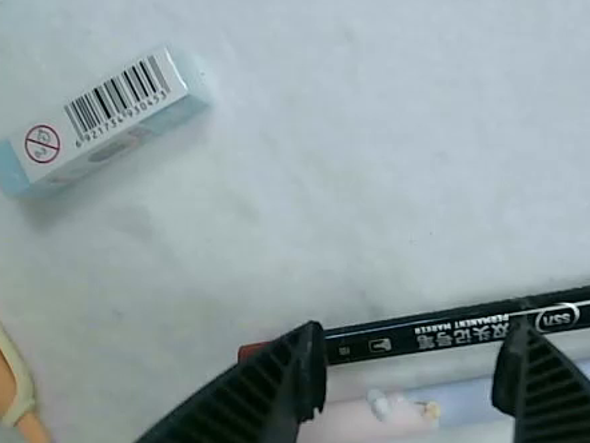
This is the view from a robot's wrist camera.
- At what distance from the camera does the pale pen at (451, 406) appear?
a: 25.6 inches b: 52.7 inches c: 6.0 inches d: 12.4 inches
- c
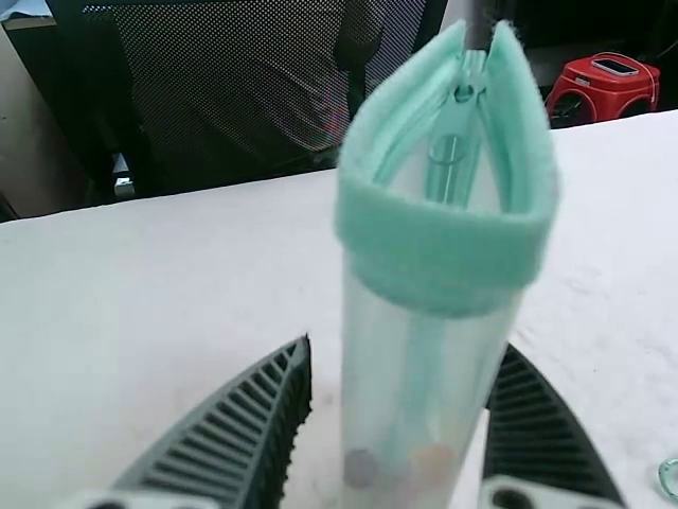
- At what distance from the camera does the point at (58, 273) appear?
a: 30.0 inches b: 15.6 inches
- b
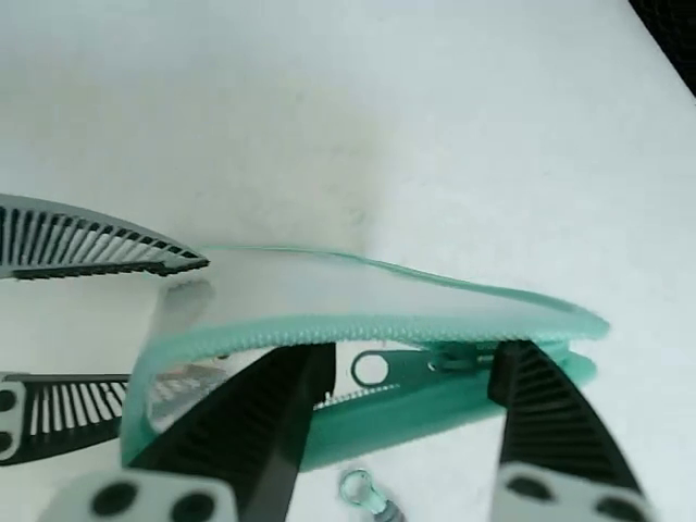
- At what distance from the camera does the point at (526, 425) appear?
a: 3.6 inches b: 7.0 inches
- a
